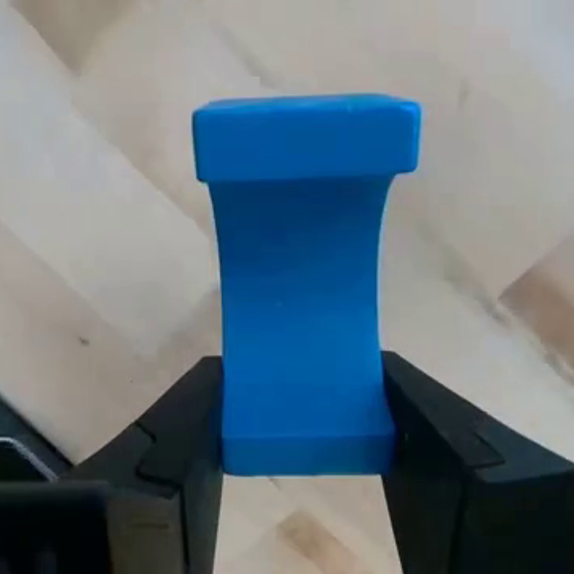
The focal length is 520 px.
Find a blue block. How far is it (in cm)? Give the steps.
Location: (300, 157)
Edge pixels: (306, 98), (306, 474)
Apparent span = 474 − 98 = 376 px
Physical span ≈ 6.2 cm
Depth = focal length × physical span ÷ apparent span = 520 × 6.2 ÷ 376 = 8.6 cm
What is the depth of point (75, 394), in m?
0.174
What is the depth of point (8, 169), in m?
0.158
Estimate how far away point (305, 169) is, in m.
0.080
